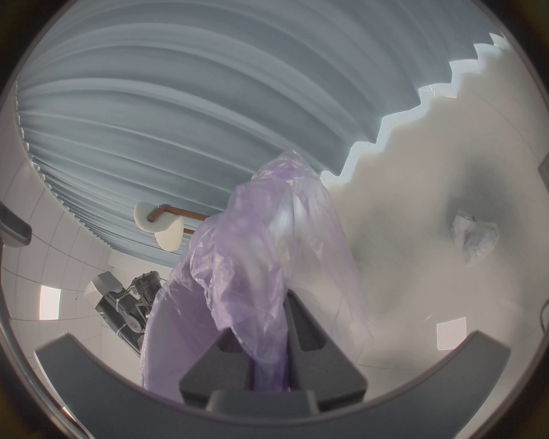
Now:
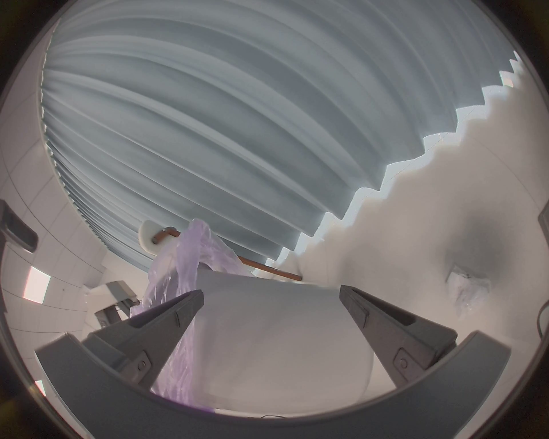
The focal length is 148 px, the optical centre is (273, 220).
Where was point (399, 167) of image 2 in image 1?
[394, 119]
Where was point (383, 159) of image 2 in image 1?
[378, 111]
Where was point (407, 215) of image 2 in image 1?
[405, 166]
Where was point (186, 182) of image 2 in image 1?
[174, 157]
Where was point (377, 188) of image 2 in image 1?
[373, 141]
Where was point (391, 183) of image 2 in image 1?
[387, 135]
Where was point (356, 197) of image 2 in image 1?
[352, 152]
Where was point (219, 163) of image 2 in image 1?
[206, 131]
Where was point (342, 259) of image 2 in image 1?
[343, 216]
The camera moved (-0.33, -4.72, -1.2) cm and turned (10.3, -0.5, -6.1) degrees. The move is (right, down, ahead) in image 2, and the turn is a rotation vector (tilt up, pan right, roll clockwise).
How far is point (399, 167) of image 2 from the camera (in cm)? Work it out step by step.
In image 1: (394, 119)
Lens distortion: too large to triangulate
Depth by eye ~ 46.3 cm
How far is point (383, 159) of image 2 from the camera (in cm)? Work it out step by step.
In image 1: (378, 111)
Lens distortion: too large to triangulate
Depth by eye ~ 48.0 cm
